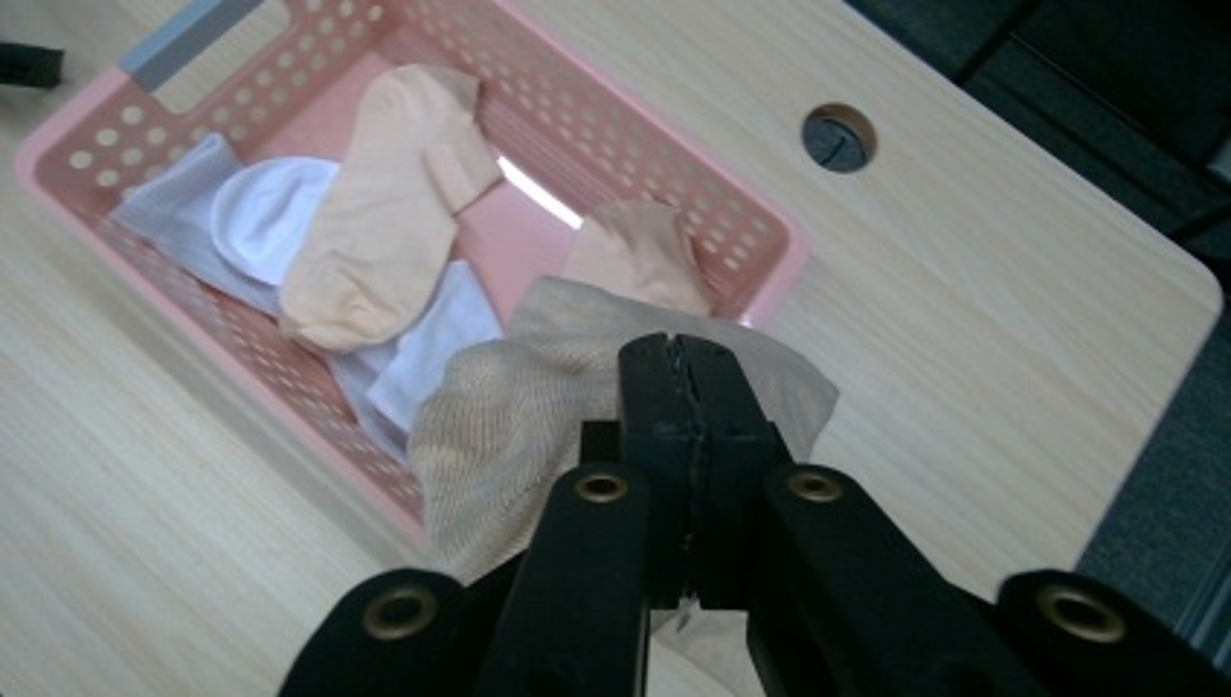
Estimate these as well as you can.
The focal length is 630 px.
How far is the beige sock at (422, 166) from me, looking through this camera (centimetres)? 36.0 centimetres
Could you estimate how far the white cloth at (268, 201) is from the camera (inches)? 13.6 inches
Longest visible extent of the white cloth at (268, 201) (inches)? 2.8 inches
